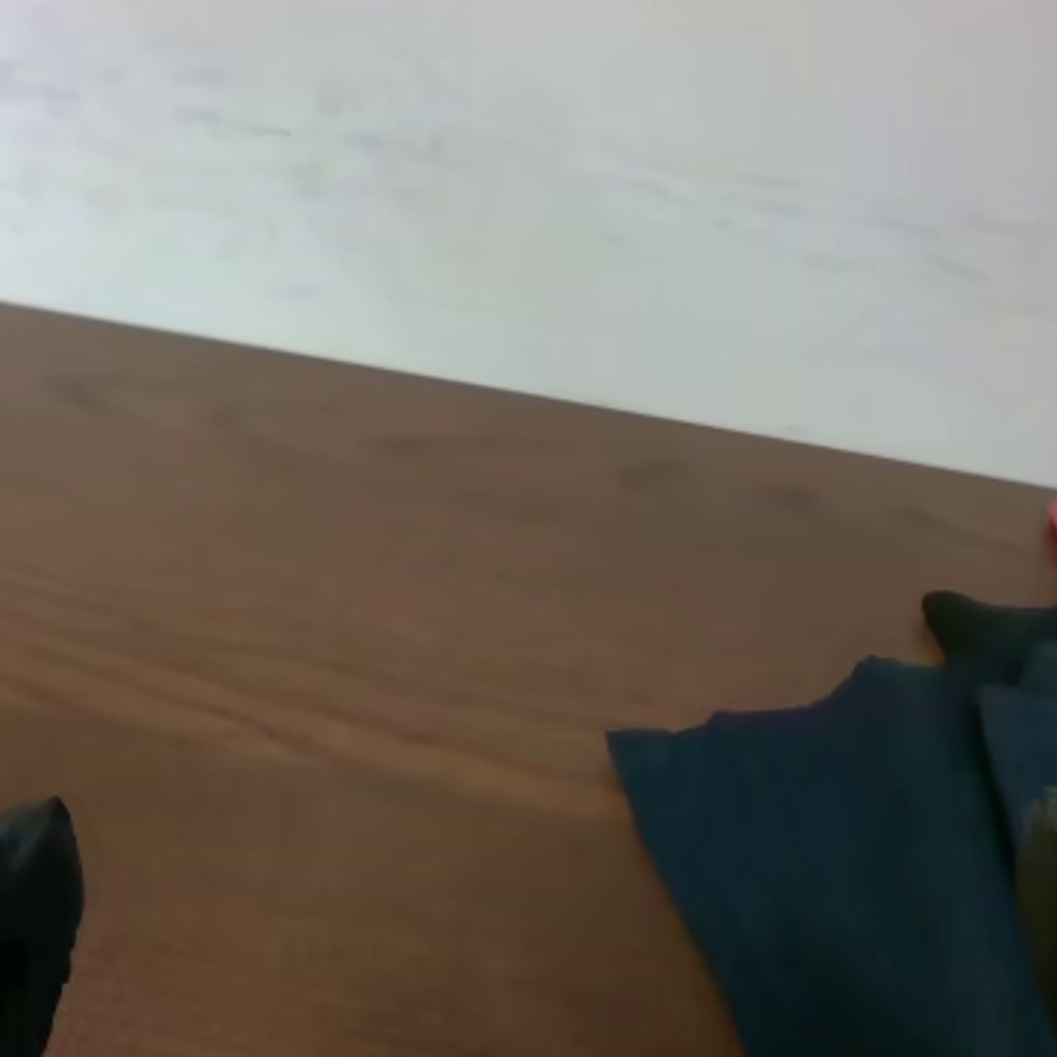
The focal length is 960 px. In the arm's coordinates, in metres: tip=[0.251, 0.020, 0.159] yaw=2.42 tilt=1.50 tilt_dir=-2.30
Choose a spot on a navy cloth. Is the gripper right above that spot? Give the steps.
Navy cloth: pixel (885, 941)
Where the gripper would land: below the picture
Error right in the picture ≈ 0.119 m
Error up in the picture ≈ 0.125 m
Picture right, in the arm's axes = (cos(yaw), sin(yaw)) = (cos(2.42), sin(2.42)) = (-0.751, 0.661)
Picture up, in the arm's axes = (-sin(yaw), cos(yaw)) = (-0.661, -0.751)
Move = error right × picture right + error up × picture up = 0.119 × (-0.751, 0.661) + 0.125 × (-0.661, -0.751) = (-0.172, -0.015) m
Target = tip + move = (0.251, 0.020) + (-0.172, -0.015) = (0.079, 0.005) m
Length of the move = √((-0.172)² + (-0.015)²) = 0.173 m
Lined up (within 0.02 m)? 0.173 ≥ 0.02, so no
